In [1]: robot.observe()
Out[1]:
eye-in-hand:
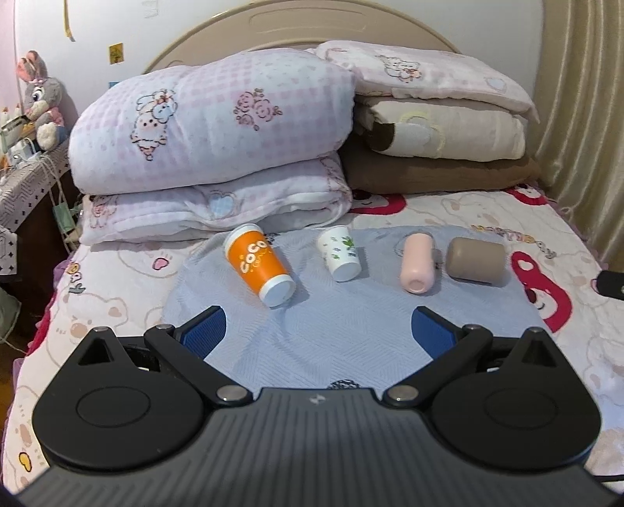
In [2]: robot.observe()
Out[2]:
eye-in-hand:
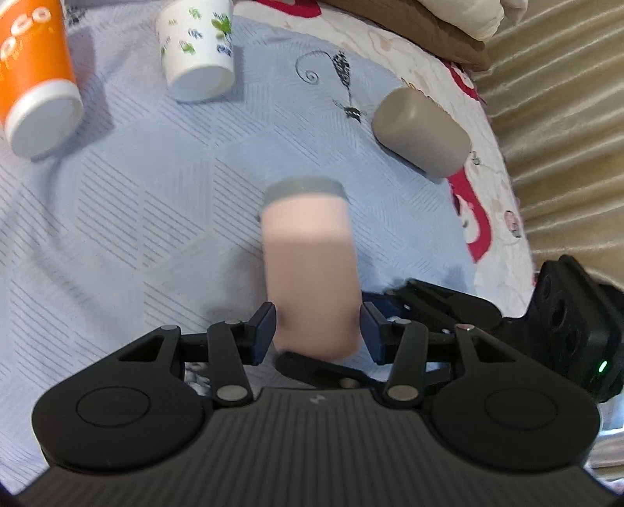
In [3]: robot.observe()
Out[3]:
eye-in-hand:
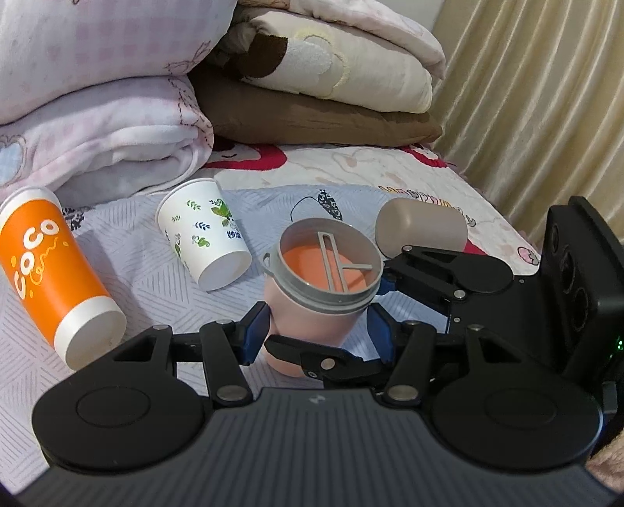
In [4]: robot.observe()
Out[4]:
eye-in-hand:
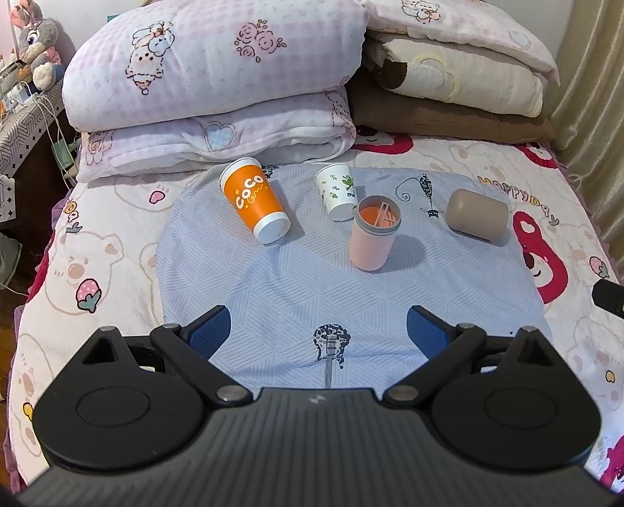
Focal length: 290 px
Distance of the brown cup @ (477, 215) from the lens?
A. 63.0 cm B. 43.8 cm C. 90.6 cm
B
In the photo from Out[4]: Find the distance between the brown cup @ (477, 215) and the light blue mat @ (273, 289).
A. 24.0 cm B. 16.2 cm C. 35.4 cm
C
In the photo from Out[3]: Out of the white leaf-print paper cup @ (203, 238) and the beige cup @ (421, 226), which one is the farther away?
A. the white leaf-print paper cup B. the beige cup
B
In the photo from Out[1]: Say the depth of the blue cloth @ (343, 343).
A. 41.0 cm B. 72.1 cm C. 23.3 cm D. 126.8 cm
A
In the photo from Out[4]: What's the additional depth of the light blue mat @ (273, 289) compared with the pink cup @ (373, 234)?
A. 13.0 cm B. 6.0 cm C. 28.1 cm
B
